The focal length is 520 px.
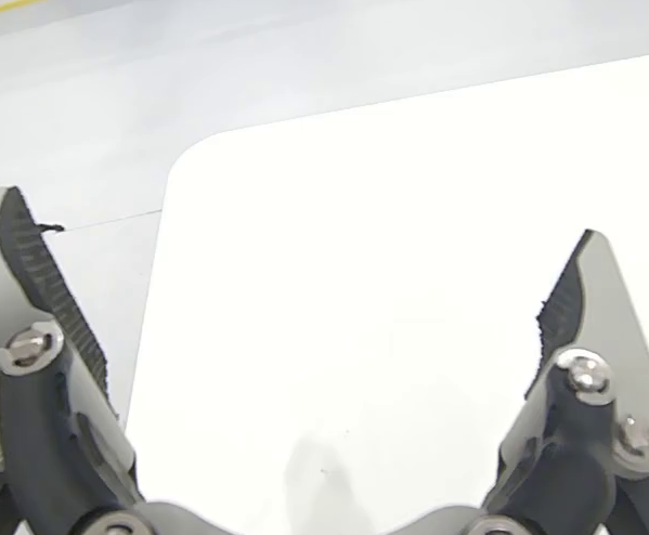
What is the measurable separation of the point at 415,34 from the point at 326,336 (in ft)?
5.574

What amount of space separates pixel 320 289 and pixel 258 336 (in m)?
0.047

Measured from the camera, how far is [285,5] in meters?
2.023

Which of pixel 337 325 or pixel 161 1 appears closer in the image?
pixel 337 325

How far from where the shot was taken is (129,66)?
6.324 feet

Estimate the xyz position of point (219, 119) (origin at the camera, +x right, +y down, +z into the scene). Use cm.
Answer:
(-34.1, -47.9, 163.9)

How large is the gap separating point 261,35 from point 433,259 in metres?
1.837

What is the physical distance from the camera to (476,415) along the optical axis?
0.269 metres

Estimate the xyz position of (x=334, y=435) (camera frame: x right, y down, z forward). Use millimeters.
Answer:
(5, 85, 273)

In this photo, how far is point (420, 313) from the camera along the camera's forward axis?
12.07 inches

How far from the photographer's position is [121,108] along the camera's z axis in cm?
176.5

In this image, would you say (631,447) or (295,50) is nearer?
(631,447)

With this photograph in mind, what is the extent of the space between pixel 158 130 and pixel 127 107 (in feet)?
0.710

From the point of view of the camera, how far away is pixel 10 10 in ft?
8.030

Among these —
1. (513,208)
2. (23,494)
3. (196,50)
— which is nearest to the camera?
(23,494)

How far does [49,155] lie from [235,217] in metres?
1.594

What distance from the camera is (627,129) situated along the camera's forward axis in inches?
14.60

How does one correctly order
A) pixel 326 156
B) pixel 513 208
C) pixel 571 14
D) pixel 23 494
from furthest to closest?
pixel 571 14
pixel 326 156
pixel 513 208
pixel 23 494

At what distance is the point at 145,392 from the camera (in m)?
0.301

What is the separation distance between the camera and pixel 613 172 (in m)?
0.349

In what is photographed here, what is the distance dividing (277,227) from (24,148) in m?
1.730

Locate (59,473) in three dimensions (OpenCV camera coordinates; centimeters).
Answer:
(-3.8, 2.9, 7.4)

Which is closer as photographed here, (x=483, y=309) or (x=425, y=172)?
(x=483, y=309)
